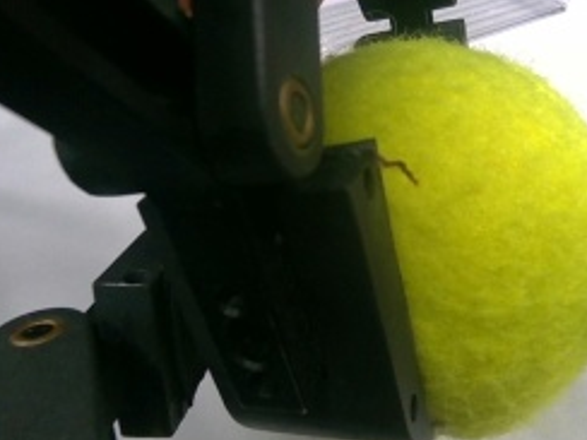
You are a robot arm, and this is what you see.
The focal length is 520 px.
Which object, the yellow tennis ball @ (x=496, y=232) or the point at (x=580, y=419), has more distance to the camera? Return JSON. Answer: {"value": "point at (x=580, y=419)"}
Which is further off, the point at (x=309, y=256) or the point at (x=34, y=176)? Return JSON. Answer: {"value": "point at (x=34, y=176)"}
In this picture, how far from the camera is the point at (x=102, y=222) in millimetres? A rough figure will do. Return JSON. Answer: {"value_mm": 210}
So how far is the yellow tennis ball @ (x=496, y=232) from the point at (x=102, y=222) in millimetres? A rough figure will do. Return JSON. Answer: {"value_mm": 180}
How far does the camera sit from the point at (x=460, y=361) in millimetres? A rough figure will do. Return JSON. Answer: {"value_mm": 62}
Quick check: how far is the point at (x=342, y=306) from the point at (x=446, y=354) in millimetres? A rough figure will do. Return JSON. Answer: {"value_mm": 14}
